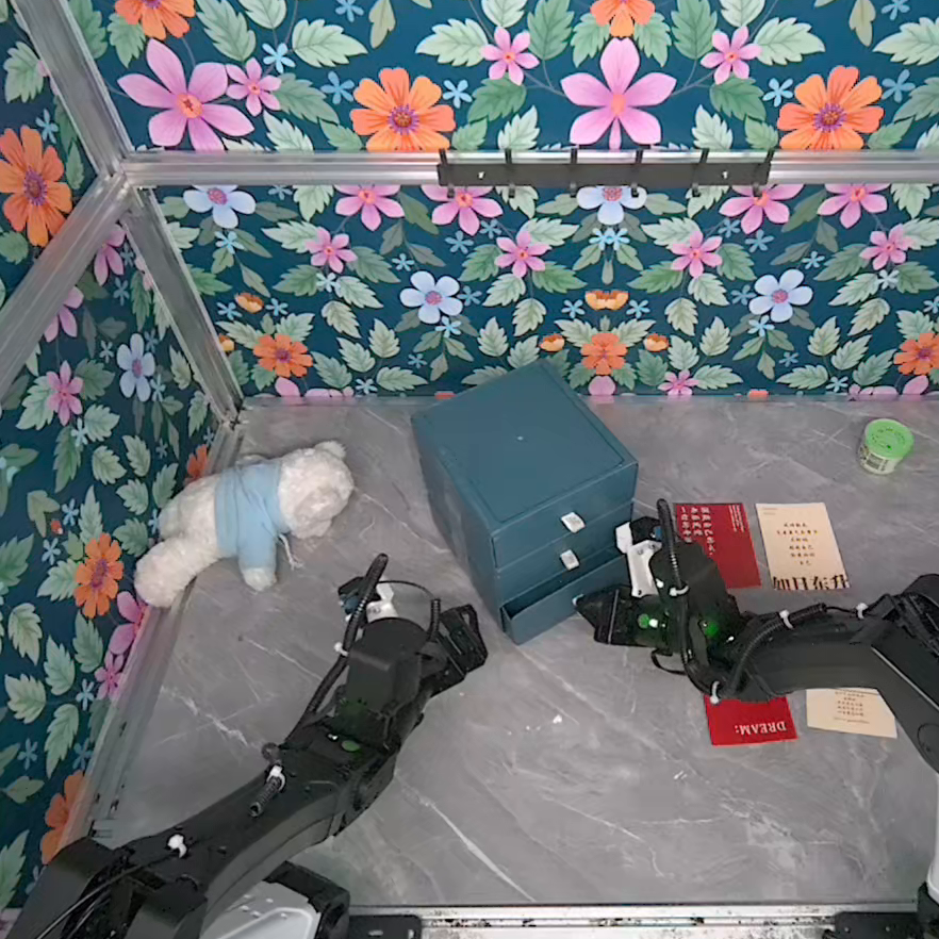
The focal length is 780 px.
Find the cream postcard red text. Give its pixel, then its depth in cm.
(801, 543), 106.0 cm
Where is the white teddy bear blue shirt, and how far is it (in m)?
(246, 511), 0.993 m
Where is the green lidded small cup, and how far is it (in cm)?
(886, 441), 111.4 cm
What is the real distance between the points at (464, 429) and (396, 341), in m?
0.350
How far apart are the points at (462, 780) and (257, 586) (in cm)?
36.4
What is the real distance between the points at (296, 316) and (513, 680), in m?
0.616
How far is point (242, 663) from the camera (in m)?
0.951
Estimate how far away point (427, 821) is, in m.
0.840
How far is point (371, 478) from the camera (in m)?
1.141
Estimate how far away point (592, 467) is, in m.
0.856
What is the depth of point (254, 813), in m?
0.534
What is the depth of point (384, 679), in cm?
66.1
